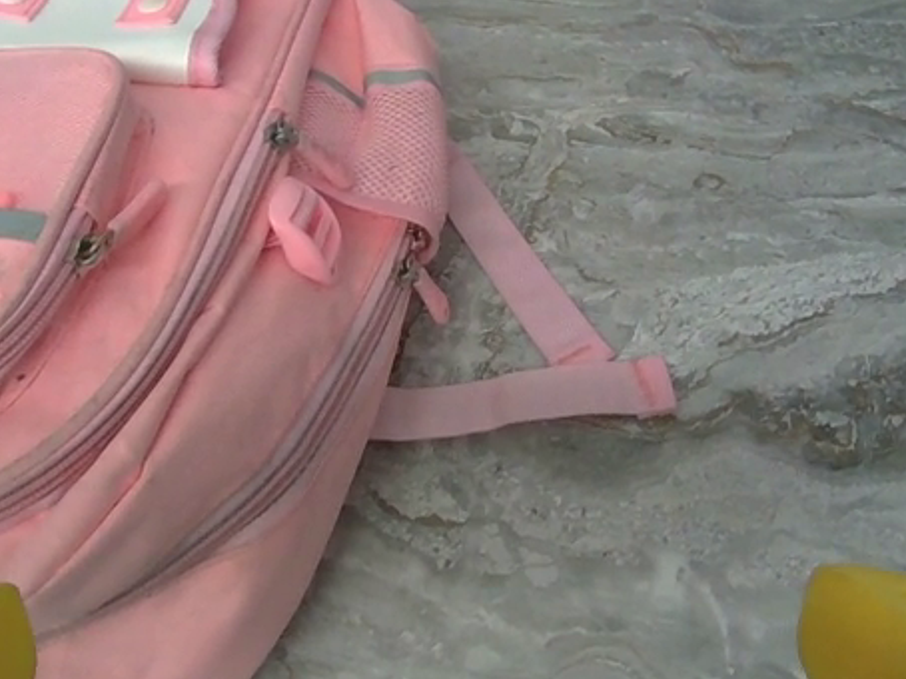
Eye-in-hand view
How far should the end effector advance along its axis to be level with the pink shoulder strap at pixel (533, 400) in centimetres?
Roughly 21.1 cm.
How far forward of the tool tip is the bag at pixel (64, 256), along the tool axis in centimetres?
About 13.4 cm along the axis.
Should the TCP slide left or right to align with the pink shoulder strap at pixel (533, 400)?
Going by the photo, right.
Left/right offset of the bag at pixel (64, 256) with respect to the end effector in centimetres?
About 9.5 cm left, I think.
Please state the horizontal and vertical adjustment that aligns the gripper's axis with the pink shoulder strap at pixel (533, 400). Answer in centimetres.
Move 5.3 cm right and 9.9 cm down.
